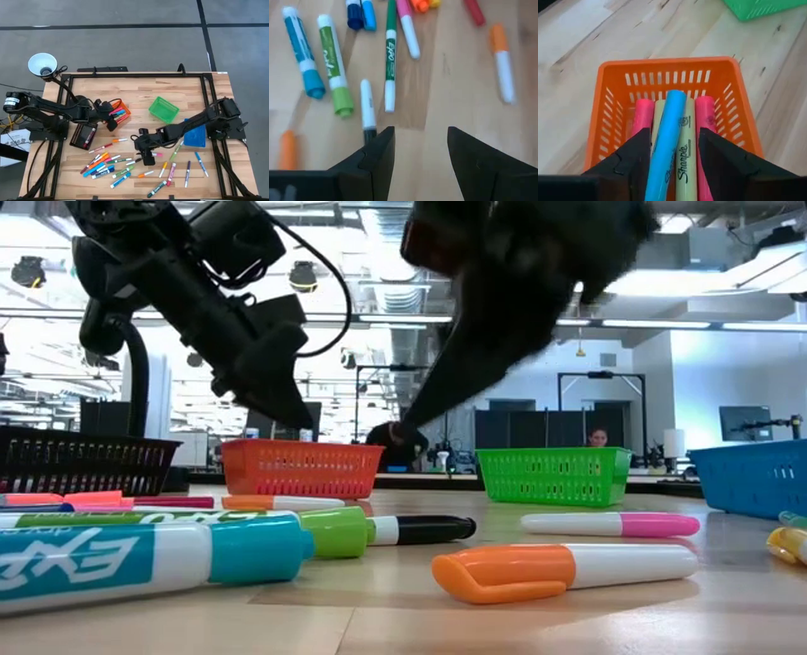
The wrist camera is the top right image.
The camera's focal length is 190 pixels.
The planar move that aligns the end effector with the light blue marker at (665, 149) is 0.005 m left and 0.028 m down.
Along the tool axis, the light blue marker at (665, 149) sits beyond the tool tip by 0.030 m.
